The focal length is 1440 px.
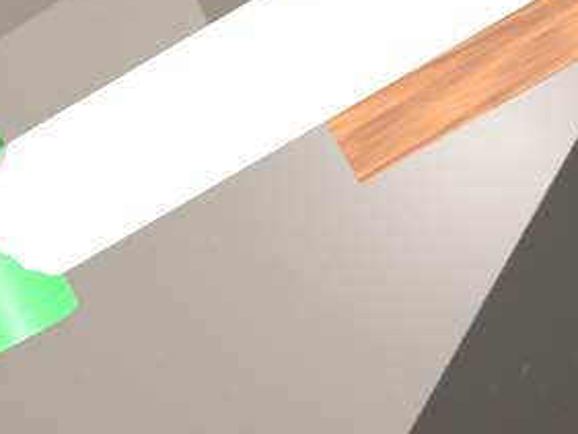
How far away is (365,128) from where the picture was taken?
1.101 metres

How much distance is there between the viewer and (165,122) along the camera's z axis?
602mm

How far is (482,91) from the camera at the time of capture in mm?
1110

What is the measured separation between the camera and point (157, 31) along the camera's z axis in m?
1.079
